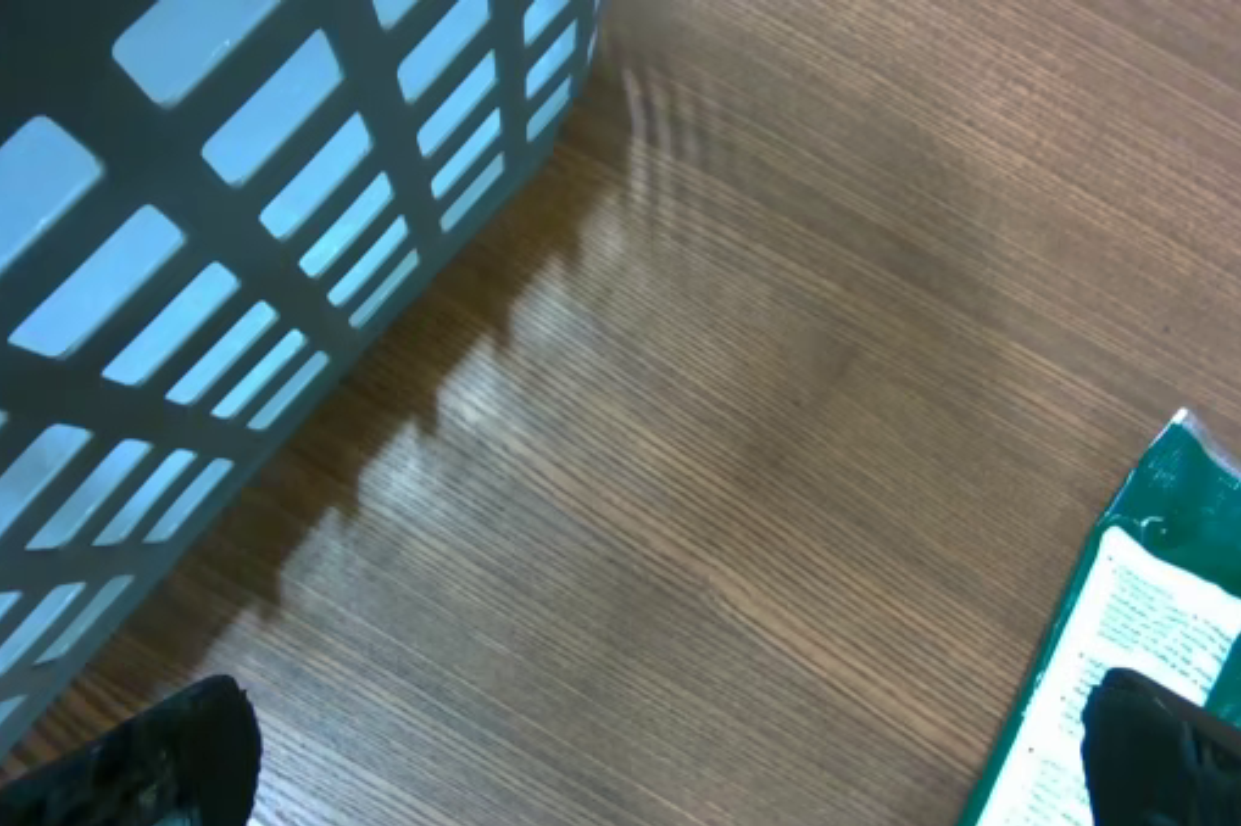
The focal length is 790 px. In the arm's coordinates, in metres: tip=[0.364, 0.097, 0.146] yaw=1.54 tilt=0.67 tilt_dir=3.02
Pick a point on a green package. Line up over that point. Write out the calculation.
Green package: at (1232, 598)
Where the gripper would land: (634, 651)
Gap right in the image ≈ 0.195 m
Gap up in the image ≈ 0.017 m
Image right, in the arm's axes = (cos(yaw), sin(yaw)) = (cos(1.54), sin(1.54)) = (0.031, 1.000)
Image up, in the arm's axes = (-sin(yaw), cos(yaw)) = (-1.000, 0.031)
Move = gap right · image right + gap up · image up = 0.195 · (0.031, 1.000) + 0.017 · (-1.000, 0.031) = (-0.011, 0.196) m
Goal = tip + move = (0.364, 0.097) + (-0.011, 0.196) = (0.353, 0.293) m
Length of the move = √((-0.011)² + 0.196²) = 0.196 m
Lined up already (within 0.02 m)? 0.196 ≥ 0.02, so no
